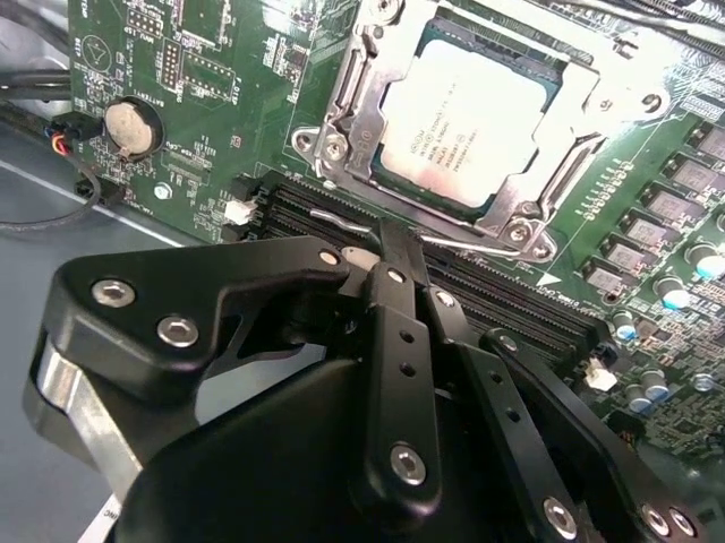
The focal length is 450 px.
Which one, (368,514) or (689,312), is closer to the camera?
(368,514)

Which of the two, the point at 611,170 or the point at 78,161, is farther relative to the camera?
the point at 78,161

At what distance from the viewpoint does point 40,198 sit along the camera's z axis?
0.619 feet

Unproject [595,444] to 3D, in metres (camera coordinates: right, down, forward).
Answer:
(0.050, 0.038, 0.095)

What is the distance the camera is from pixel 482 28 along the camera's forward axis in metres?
0.128

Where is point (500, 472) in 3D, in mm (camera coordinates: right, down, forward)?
(23, 34, 74)

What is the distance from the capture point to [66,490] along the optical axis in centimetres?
11.3

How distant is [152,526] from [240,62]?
146 millimetres

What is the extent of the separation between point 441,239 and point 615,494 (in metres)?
0.103

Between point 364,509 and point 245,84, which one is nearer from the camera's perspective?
point 364,509

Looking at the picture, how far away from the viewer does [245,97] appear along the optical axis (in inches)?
6.34

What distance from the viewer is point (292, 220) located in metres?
0.177

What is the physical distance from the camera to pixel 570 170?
141mm

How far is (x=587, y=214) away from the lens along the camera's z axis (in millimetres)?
152

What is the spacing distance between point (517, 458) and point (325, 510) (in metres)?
0.034

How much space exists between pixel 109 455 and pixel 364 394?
1.58 inches

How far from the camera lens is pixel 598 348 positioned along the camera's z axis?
0.164 metres

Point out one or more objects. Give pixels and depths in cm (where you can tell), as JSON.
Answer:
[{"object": "thin wire lever", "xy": [471, 246]}, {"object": "cpu", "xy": [476, 110], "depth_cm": 13.6}]
